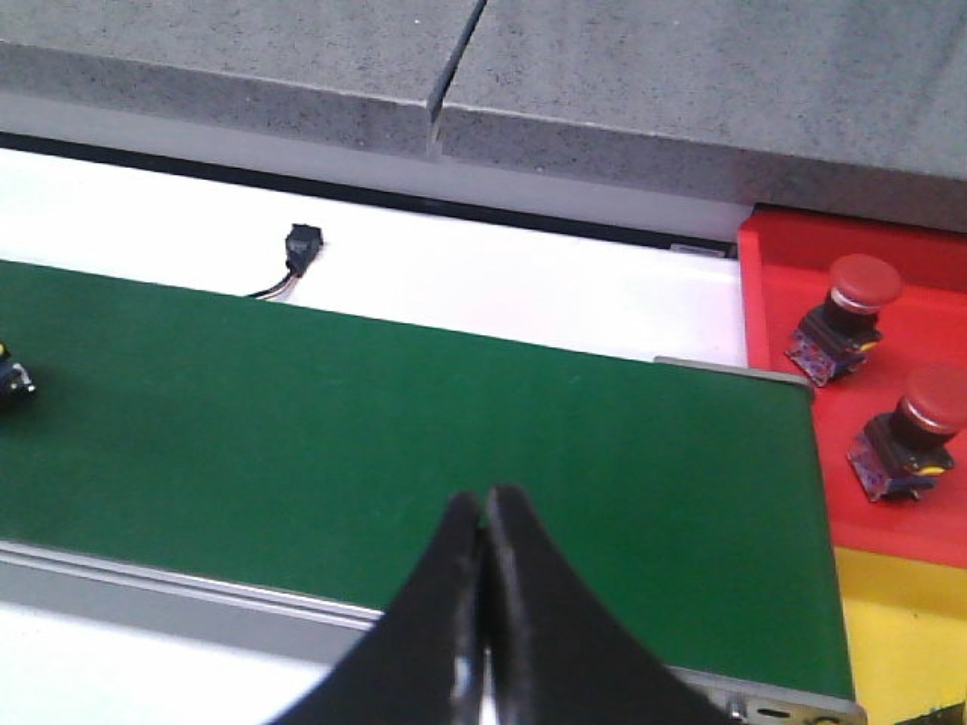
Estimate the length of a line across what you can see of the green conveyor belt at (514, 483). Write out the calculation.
Real span: about 35.3 cm
Edges: (39, 394), (828, 543)
Span in the image = sqrt((828 - 39)^2 + (543 - 394)^2) = 803 px
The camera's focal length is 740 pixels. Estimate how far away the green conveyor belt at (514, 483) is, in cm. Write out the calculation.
Distance = focal length * real span / span in the image = 740 * 35.3 / 803 = 32.5 cm
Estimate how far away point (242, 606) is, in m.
0.30
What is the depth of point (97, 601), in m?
0.32
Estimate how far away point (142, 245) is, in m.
0.52
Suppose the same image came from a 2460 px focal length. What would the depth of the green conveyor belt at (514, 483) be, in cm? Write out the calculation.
Distance = focal length * real span / span in the image = 2460 * 35.3 / 803 = 108.1 cm
